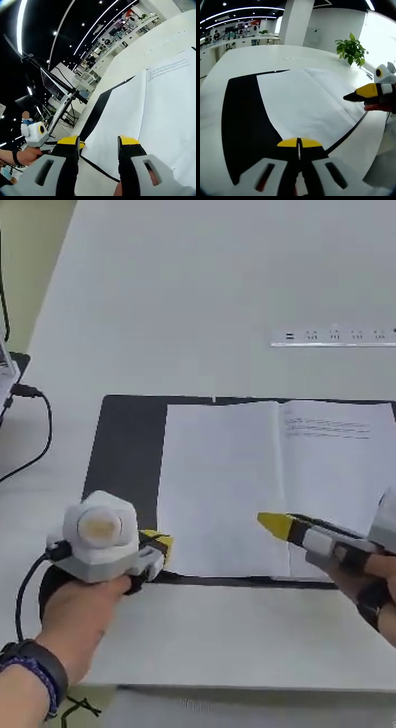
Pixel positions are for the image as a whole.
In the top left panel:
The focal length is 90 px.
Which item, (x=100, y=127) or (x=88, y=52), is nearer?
(x=100, y=127)

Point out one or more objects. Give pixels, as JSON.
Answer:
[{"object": "white pages", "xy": [174, 106]}]

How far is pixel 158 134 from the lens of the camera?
100mm

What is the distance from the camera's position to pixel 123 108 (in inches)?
9.02

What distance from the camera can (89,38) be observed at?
4.805 m

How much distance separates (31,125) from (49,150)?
90 mm

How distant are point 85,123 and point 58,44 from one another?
13.850 feet

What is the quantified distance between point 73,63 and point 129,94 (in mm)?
5529

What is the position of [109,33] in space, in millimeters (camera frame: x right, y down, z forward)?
(733, -4174, 4381)

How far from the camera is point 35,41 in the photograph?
1.846m

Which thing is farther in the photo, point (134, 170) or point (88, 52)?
point (88, 52)

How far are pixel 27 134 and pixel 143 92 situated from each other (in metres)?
0.334

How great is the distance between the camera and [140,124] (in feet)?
0.477

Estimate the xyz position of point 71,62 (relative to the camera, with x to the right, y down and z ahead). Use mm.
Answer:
(-1676, -2271, 5023)

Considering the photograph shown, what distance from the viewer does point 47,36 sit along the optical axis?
2.125 m

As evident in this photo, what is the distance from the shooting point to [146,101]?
171mm

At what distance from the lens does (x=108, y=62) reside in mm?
2423

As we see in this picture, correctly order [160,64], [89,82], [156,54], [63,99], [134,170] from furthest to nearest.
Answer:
[89,82]
[63,99]
[156,54]
[160,64]
[134,170]
